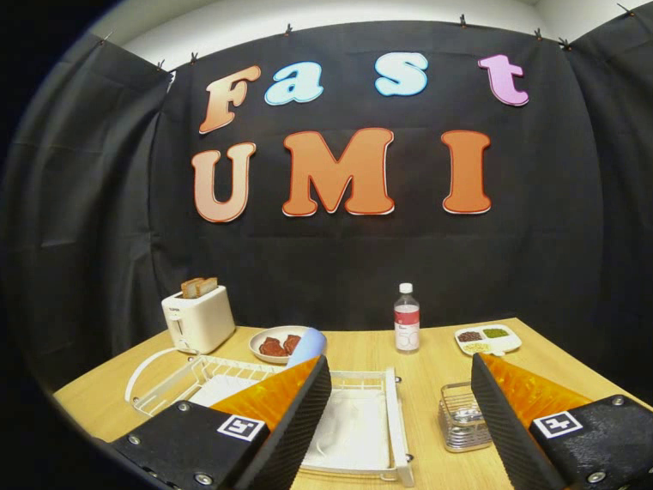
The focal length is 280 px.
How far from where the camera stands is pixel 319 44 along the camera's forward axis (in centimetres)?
82.8

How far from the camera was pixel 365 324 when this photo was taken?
856 millimetres

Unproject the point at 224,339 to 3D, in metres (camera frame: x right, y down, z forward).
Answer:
(-0.304, 0.296, 0.721)

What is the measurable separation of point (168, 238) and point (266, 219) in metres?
0.46

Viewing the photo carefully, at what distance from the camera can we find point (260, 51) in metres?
0.89

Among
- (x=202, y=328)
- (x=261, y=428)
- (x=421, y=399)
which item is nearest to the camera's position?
(x=261, y=428)

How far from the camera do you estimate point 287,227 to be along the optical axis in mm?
893

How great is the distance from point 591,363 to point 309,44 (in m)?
1.76

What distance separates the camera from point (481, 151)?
725 mm

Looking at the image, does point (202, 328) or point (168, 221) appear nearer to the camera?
point (202, 328)

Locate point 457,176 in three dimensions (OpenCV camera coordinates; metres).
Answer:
(0.384, -0.241, 0.751)

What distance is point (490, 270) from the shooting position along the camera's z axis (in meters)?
0.75

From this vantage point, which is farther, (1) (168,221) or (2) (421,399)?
(1) (168,221)

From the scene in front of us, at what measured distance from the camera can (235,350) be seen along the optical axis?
67.1 centimetres

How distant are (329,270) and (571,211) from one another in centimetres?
81.7

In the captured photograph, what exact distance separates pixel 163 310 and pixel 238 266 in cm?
37.5

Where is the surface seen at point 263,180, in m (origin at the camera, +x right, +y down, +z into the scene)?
(-0.217, -0.239, 0.901)

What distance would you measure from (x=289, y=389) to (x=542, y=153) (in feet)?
3.23

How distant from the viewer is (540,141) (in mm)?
660

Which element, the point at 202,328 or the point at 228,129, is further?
the point at 228,129

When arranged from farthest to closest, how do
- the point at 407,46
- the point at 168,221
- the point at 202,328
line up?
the point at 168,221, the point at 407,46, the point at 202,328

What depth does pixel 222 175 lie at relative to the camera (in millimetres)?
941
